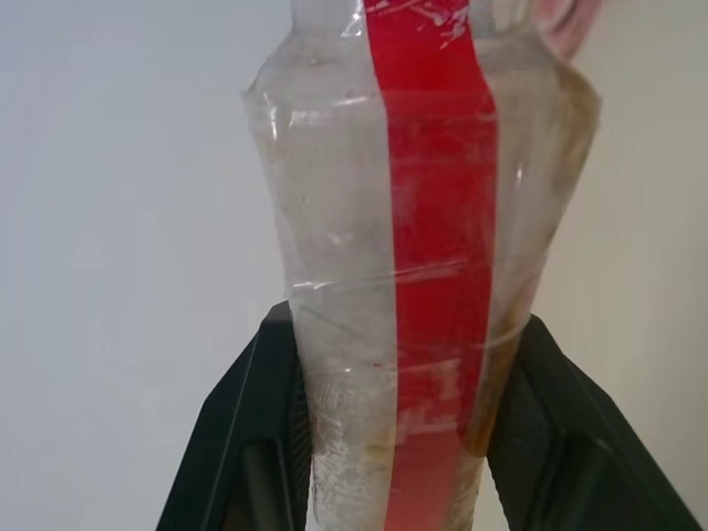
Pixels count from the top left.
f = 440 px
If I'm looking through this camera, how far away is point (x=482, y=309) in cm?
6.1

From where this photo was taken, how far away is point (x=406, y=403) in cm?
6.7

Estimate how far point (x=482, y=309) lies from point (x=541, y=332) in the physical scene. Report lengths in cm.
1.6

How far does point (x=639, y=456) lie from the point of view of this shot in cm?
6.4

Estimate the distance between the camera and point (x=541, y=332). Report lengths in cm.
7.1

